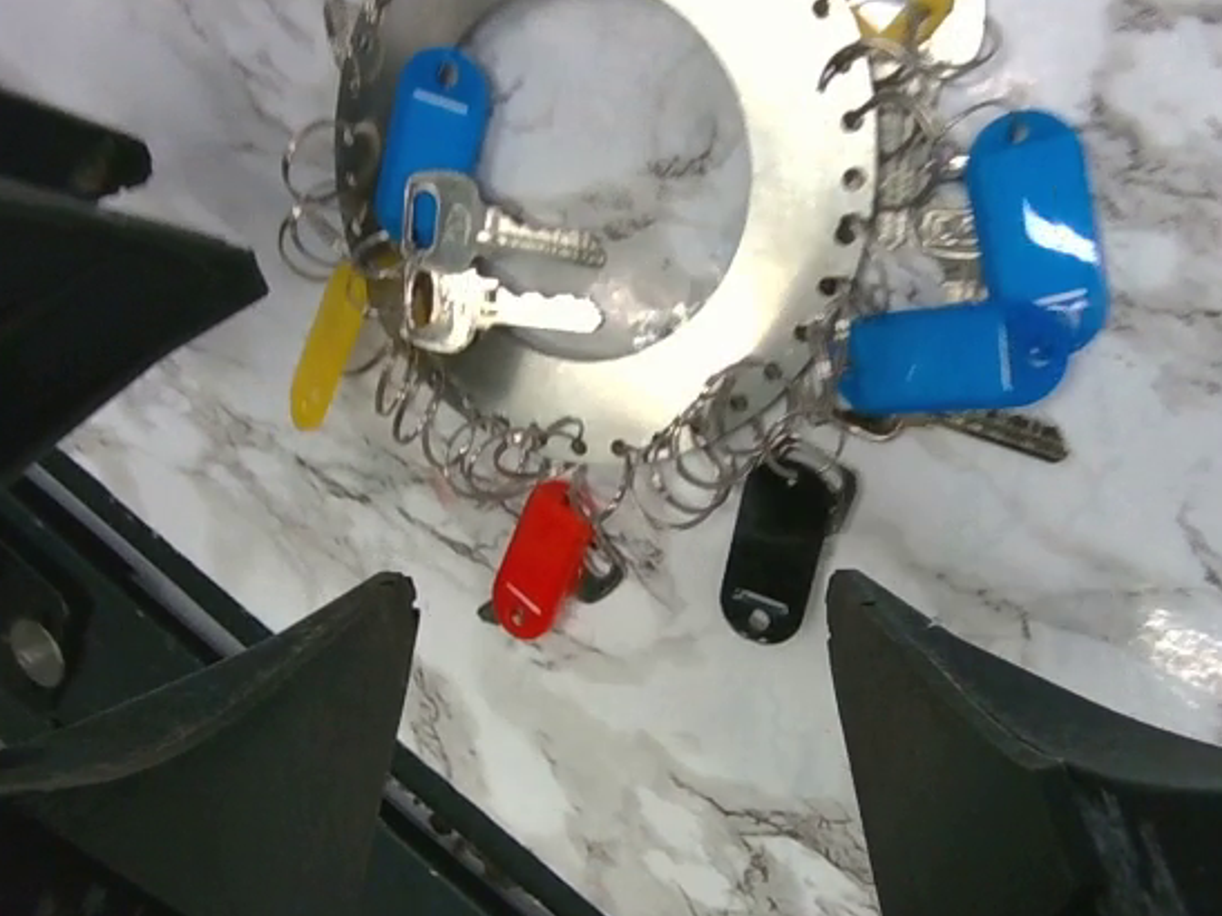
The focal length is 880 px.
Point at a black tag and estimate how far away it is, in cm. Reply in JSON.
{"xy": [787, 503], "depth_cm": 20.7}
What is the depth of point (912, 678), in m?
0.100
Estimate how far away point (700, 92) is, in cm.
19.4
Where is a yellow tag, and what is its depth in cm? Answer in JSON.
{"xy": [336, 331], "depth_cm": 23.2}
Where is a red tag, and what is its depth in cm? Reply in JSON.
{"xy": [543, 561], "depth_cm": 23.7}
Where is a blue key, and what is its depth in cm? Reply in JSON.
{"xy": [1035, 215], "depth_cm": 17.0}
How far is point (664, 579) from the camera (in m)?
0.231
